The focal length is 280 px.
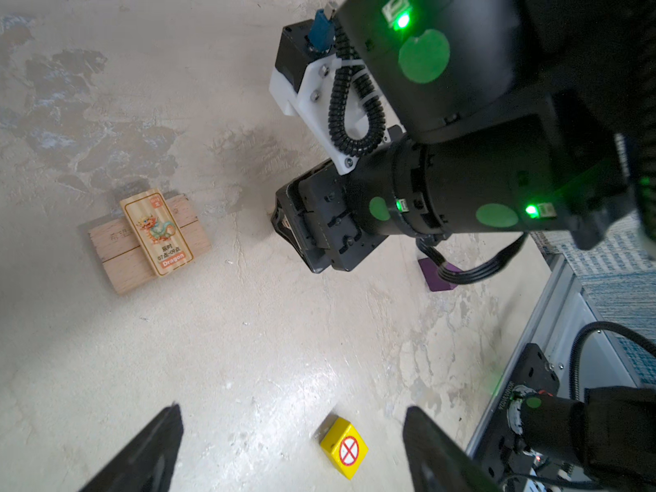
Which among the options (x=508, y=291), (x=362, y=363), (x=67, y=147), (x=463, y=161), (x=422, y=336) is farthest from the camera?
(x=508, y=291)

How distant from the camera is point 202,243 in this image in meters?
0.220

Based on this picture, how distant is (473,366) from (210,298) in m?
0.337

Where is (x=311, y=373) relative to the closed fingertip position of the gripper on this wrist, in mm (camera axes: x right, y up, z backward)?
(-4, -64, -169)

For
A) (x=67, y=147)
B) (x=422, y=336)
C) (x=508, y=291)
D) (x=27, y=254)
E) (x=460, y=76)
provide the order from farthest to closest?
(x=508, y=291), (x=422, y=336), (x=67, y=147), (x=27, y=254), (x=460, y=76)

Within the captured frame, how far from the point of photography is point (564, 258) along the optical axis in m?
0.568

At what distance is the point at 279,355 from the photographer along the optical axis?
0.823 feet

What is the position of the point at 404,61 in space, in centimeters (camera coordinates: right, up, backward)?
(2.6, 6.0, -9.7)

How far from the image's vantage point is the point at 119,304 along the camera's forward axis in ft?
0.634

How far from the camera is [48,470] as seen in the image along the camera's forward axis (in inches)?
6.20

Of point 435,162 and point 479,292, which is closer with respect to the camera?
point 435,162

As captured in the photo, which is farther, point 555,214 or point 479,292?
point 479,292

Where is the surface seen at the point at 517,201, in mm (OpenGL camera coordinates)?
(73, 17, -118)

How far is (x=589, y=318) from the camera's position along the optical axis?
1.845ft

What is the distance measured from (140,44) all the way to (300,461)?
0.387m

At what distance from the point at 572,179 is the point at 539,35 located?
46 mm

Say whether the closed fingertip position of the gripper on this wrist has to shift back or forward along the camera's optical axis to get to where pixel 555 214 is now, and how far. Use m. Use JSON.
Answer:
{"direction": "forward", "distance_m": 0.018}

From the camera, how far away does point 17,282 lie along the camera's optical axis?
16.4 cm

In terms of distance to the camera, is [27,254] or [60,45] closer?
[27,254]

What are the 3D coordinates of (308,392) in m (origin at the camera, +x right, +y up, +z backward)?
(-0.020, -0.126, -0.258)

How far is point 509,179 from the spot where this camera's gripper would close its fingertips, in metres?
0.112

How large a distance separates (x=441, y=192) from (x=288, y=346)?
0.611ft

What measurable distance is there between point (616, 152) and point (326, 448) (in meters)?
0.258

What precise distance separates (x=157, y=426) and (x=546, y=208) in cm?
14.5

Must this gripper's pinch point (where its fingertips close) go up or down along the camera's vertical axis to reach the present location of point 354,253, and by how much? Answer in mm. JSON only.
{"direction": "up", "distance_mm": 43}

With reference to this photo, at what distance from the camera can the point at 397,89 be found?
107 mm

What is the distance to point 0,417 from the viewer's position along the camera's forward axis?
0.490 ft
